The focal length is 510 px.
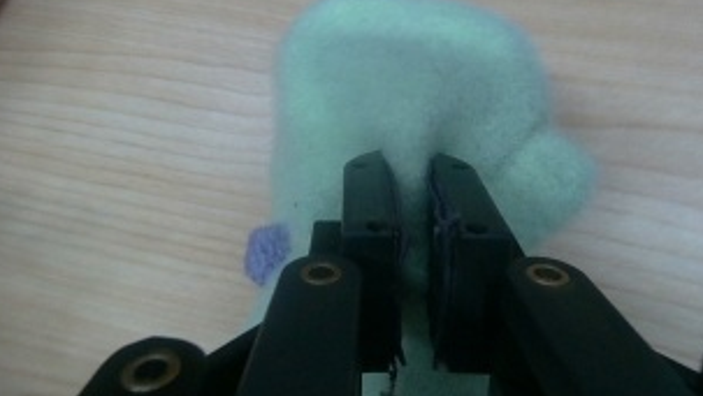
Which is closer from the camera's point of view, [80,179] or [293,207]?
[293,207]

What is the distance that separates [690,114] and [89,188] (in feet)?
0.666

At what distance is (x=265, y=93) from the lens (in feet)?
0.600

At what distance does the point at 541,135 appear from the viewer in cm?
15.5

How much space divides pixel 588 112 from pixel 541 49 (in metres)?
0.027

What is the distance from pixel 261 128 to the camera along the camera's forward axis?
0.586 feet

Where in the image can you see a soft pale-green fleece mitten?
[409,105]

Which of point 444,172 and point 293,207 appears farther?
point 293,207

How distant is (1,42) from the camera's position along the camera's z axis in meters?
0.216

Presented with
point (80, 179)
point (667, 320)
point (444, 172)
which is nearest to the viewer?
point (444, 172)

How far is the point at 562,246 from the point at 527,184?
0.066 ft

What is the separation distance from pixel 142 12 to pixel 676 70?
0.201 meters

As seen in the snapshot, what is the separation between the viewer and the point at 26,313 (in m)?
0.171

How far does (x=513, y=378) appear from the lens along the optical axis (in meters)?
0.072

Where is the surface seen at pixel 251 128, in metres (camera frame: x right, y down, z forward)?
(-0.036, -0.025, 0.179)

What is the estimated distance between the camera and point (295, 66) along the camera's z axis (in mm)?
177

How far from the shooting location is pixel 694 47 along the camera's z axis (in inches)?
6.27

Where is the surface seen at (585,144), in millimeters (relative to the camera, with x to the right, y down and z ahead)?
(73, -17, 155)
